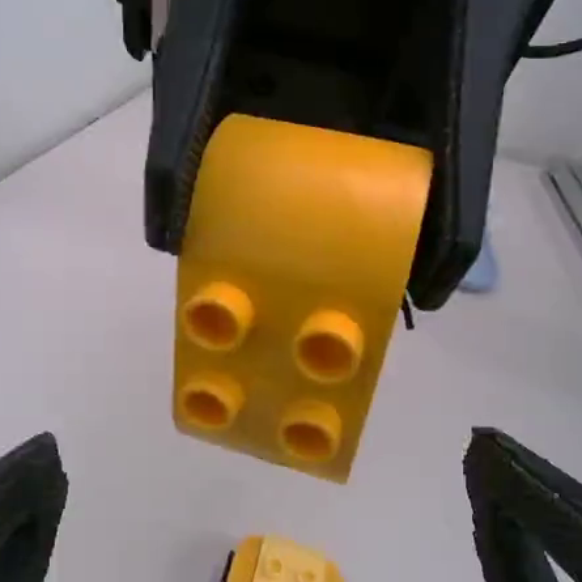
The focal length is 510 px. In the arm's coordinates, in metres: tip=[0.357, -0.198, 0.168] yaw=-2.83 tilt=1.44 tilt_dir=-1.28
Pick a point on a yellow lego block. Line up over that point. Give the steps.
Yellow lego block: at (306, 215)
Spot straight below the gripper: (266, 458)
Offset right in the image ≈ 0.001 m
Offset up in the image ≈ 0.000 m
Image right, in the arm's axes = (cos(yaw), sin(yaw)) = (cos(-2.83), sin(-2.83)) = (-0.952, -0.307)
Image up, in the arm's axes = (-sin(yaw), cos(yaw)) = (0.307, -0.952)
Move = offset right · image right + offset up · image up = 0.001 · (-0.952, -0.307) + 0.000 · (0.307, -0.952) = (-0.001, 0.000) m
New position = tip + move = (0.357, -0.198) + (-0.001, 0.000) = (0.356, -0.198) m
Distance to move = √((-0.001)² + 0.000²) = 0.001 m
Already lined up (within 0.02 m)? 0.001 < 0.02, so yes
